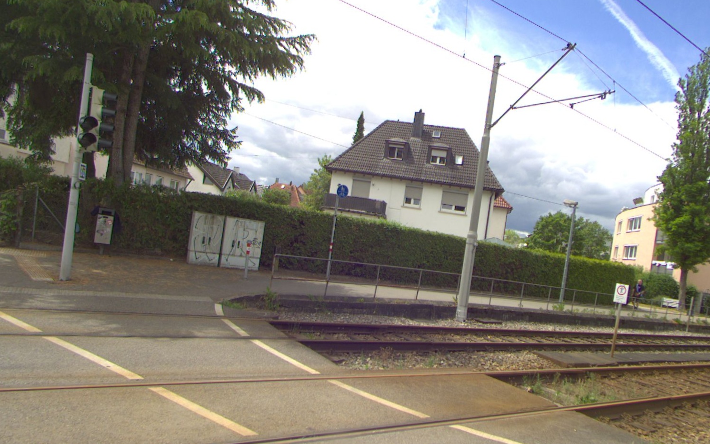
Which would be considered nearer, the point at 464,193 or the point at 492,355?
the point at 492,355

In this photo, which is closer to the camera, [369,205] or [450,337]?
[450,337]

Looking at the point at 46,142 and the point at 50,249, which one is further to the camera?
the point at 46,142

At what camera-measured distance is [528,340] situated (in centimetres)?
1197

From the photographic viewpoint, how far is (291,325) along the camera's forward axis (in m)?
8.72

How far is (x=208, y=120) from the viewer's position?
664 inches

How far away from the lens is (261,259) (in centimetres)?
1453

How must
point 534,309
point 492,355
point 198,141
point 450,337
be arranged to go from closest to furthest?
point 492,355 → point 450,337 → point 198,141 → point 534,309

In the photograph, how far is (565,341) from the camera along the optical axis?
1260 centimetres

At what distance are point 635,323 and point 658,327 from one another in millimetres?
2122

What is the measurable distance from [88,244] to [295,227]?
18.0 ft

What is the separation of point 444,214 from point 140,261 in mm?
22616

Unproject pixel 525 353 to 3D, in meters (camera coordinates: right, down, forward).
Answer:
(3.68, 2.72, 9.79)

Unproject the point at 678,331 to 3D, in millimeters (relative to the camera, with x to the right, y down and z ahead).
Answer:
(15026, 4872, 20718)

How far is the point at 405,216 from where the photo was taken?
32.2 meters

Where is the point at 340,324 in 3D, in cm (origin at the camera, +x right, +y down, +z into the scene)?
(-33, 223, 1057)

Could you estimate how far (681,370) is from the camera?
1024cm

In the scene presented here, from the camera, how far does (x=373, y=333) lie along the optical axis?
965 cm

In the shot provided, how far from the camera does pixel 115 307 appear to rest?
7736mm

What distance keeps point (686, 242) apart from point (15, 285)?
3757 cm

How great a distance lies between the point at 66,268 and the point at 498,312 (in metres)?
11.4

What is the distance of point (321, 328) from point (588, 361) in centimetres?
567

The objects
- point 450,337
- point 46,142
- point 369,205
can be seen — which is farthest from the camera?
point 369,205
